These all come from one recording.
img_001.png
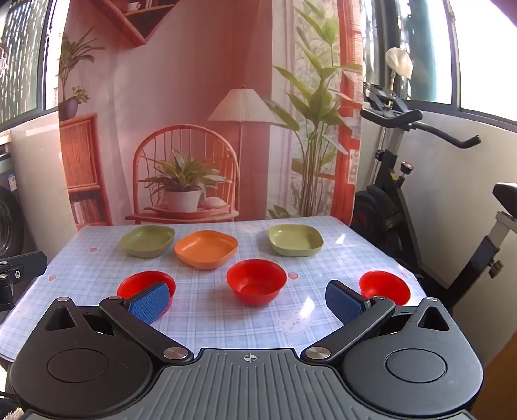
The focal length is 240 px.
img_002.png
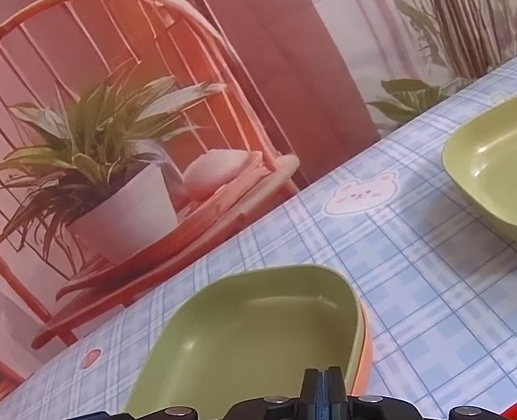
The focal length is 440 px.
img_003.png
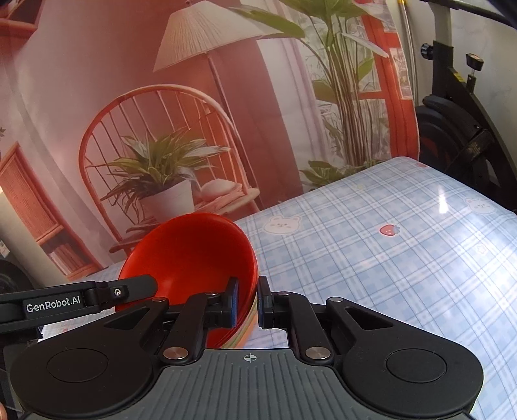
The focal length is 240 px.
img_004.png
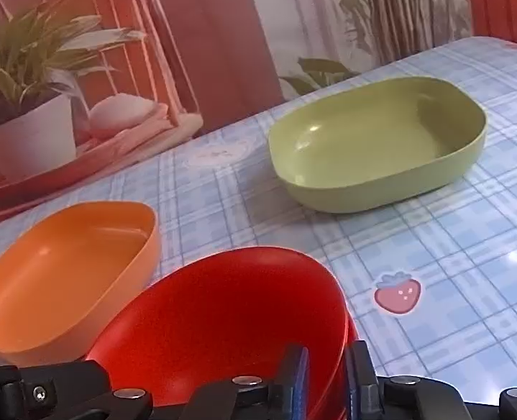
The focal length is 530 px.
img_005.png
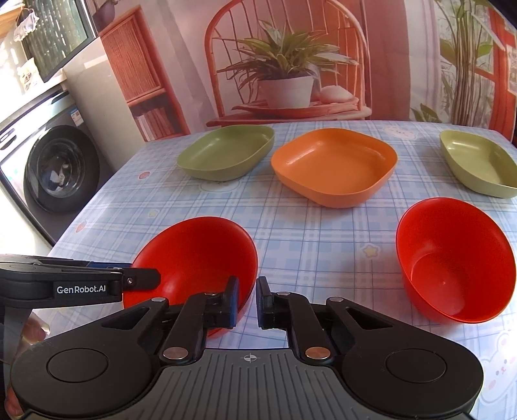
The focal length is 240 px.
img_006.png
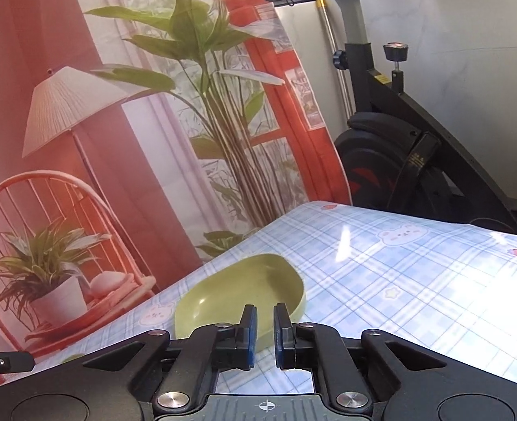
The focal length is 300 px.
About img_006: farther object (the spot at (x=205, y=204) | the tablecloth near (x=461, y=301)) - The spot at (x=205, y=204)
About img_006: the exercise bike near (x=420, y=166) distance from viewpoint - 581mm
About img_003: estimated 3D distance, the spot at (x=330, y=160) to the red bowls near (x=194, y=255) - 525mm
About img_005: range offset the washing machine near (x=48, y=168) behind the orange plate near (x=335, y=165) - 671mm
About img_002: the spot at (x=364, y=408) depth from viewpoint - 93mm
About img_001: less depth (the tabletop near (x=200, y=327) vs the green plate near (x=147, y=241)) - The tabletop
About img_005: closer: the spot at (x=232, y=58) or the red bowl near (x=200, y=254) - The red bowl near (x=200, y=254)
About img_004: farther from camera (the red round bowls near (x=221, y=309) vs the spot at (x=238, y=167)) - The spot at (x=238, y=167)
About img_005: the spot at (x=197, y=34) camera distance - 476mm
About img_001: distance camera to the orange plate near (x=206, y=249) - 643mm
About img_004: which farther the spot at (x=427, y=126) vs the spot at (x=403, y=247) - The spot at (x=427, y=126)
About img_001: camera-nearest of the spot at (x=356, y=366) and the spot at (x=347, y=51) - The spot at (x=356, y=366)
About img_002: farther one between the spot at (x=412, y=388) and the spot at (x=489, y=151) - The spot at (x=489, y=151)
